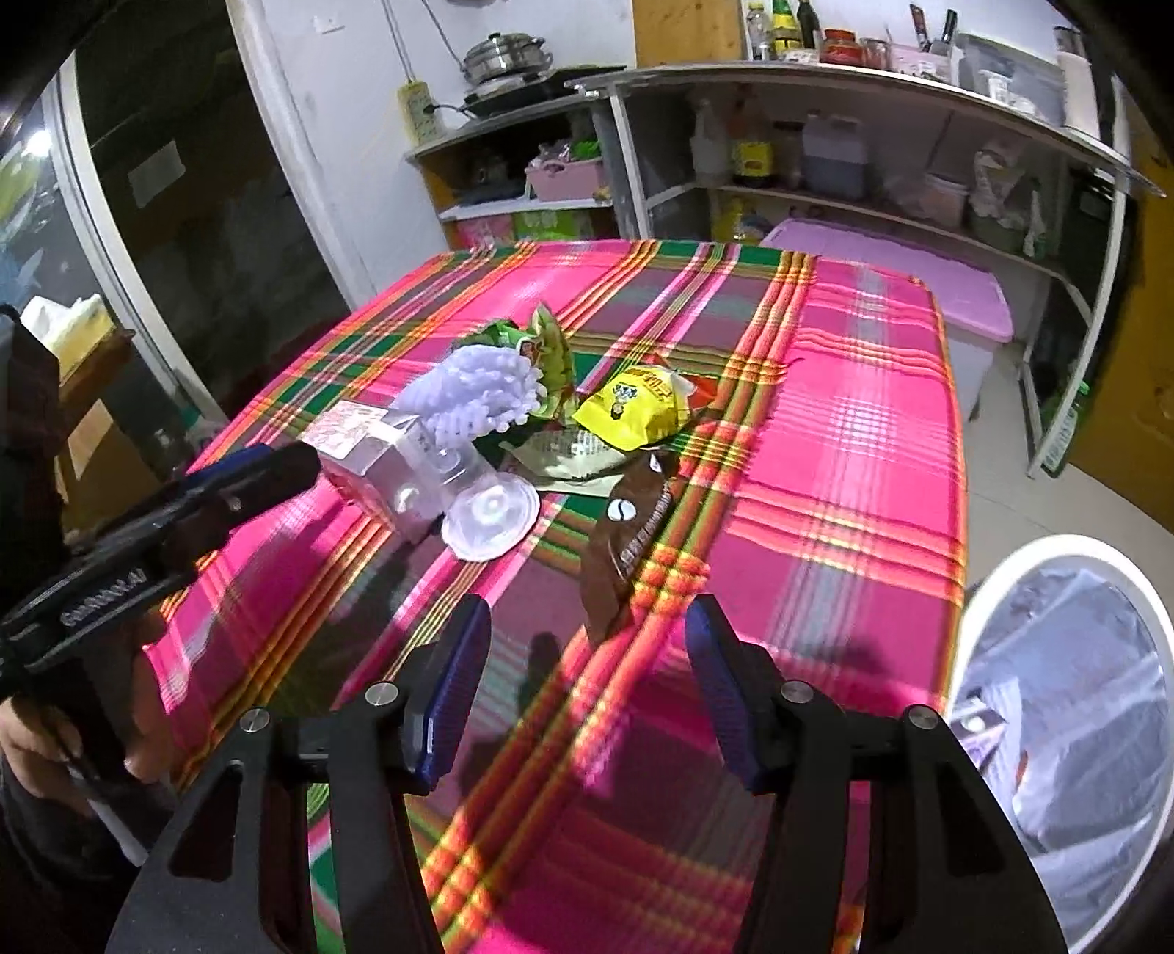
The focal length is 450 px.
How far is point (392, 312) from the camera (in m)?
0.43
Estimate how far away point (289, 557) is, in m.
0.22
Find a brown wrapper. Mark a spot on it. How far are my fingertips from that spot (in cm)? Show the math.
Where the fingertips would meet: at (587, 618), depth: about 12.9 cm
Brown wrapper: at (629, 542), depth: about 16.4 cm
Forward = object depth - fingertip depth = 16.4 - 12.9 = 3.5 cm
Right of the fingertips: about 1.6 cm
Down from the fingertips: about -1.9 cm
Total distance = sqrt(forward^2 + right^2 + down^2) = sqrt(3.5^2 + 1.6^2 + (-1.9)^2) = 4.3 cm
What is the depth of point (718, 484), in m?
0.19
